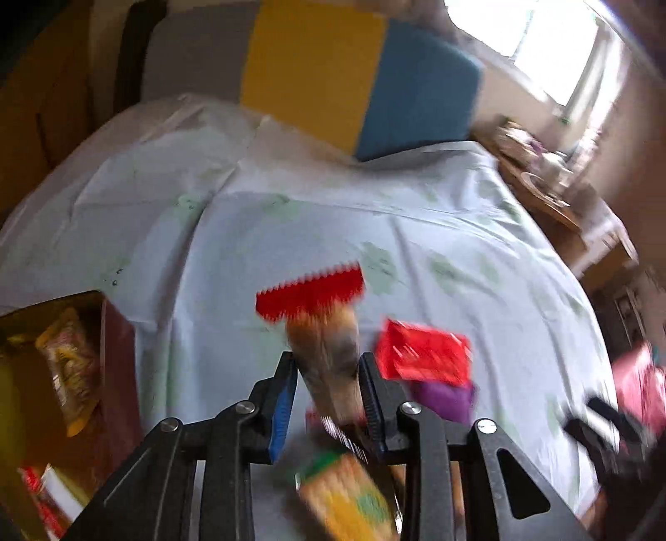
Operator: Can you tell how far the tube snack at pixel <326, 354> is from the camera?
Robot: Roughly 3.9 in
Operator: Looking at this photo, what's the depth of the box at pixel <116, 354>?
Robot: Roughly 5.1 in
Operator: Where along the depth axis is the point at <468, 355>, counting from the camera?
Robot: Roughly 9.3 in
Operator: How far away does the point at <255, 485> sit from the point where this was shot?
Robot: Roughly 5.4 in
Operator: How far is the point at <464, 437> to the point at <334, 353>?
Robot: Roughly 2.3 in
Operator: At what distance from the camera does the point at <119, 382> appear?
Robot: Roughly 4.9 in
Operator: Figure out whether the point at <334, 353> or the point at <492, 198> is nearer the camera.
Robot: The point at <334, 353>
